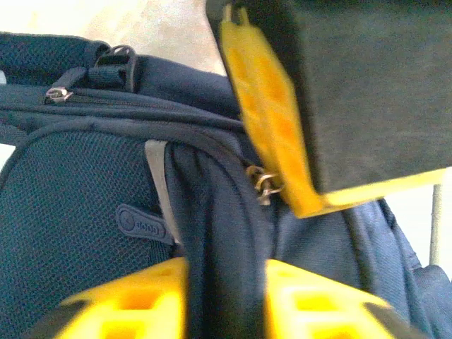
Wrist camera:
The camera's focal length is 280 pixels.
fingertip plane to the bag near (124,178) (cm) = 3
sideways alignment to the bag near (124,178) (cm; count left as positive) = 4
